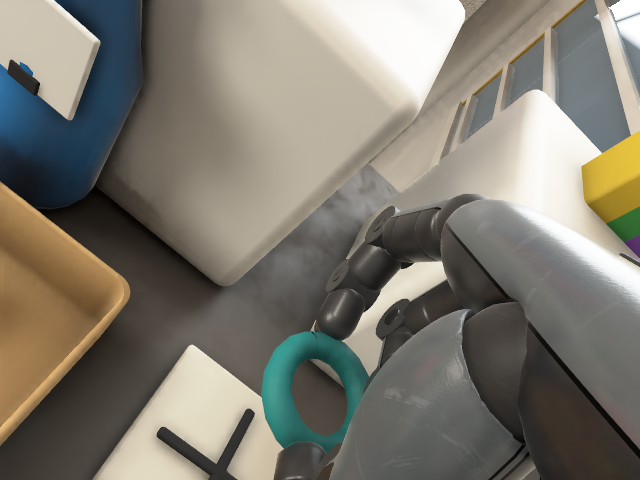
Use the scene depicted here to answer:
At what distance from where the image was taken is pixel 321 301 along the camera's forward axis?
0.357 metres

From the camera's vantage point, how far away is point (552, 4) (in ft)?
5.622

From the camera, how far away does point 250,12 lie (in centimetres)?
18.9

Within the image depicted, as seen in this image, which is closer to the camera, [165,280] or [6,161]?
[6,161]

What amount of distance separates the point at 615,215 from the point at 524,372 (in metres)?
0.214

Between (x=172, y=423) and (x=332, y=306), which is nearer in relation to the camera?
(x=332, y=306)

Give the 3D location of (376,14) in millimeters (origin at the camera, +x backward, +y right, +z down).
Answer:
(-208, 24, -97)

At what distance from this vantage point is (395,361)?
3.67 inches

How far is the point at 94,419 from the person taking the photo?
0.765 ft

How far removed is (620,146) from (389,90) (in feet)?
0.493

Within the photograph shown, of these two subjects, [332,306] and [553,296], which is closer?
[553,296]

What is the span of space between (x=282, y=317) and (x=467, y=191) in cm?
14.6

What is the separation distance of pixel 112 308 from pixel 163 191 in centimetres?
7.9

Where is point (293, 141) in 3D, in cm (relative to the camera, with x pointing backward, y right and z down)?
(-21.8, -1.2, -4.4)

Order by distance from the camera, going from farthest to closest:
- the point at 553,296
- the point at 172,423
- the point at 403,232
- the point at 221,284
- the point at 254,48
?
the point at 221,284 > the point at 172,423 > the point at 254,48 > the point at 403,232 > the point at 553,296

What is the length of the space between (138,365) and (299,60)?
0.176m

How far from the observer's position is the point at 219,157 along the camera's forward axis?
23.9cm

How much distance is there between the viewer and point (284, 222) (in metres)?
0.251

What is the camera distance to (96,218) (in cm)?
28.4

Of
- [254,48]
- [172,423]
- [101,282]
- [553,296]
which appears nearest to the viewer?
[553,296]

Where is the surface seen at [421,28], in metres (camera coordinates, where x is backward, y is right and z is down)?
(-0.233, 0.049, -0.102)

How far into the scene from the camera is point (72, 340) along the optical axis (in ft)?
0.792

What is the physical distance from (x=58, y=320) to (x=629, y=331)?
0.249m
